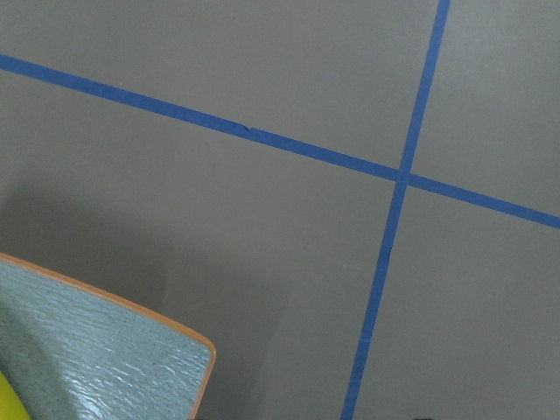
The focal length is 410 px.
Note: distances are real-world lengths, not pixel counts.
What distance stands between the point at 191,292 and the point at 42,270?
106 millimetres

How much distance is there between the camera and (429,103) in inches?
13.47

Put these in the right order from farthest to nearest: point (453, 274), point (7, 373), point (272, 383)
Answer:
1. point (453, 274)
2. point (272, 383)
3. point (7, 373)

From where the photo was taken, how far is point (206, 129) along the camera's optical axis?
309mm

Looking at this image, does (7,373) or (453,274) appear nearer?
(7,373)

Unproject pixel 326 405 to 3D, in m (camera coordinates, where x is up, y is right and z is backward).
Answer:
(-0.157, 0.038, -0.328)

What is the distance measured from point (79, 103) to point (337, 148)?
0.644 feet

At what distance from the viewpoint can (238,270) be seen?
31.4 centimetres

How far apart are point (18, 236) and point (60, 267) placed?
1.40 inches

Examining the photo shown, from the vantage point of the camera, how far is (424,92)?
34.1 centimetres

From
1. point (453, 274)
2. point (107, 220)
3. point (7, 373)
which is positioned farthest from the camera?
point (453, 274)

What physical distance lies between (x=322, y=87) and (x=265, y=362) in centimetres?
22.2

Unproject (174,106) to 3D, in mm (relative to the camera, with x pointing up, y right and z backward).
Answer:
(79, -79, -305)

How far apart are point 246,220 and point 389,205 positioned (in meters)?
0.12

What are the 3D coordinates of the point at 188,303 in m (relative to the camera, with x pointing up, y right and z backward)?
(-0.069, -0.069, -0.307)

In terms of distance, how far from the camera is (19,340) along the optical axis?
0.24 metres

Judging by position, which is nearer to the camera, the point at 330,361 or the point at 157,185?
the point at 157,185

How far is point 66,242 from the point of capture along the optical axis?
0.29 m

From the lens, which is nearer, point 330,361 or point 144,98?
point 144,98

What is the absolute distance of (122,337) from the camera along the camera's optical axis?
0.25 m

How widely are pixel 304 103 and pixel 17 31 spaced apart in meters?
0.21

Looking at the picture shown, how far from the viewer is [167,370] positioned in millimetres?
252

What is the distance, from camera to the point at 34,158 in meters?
0.29
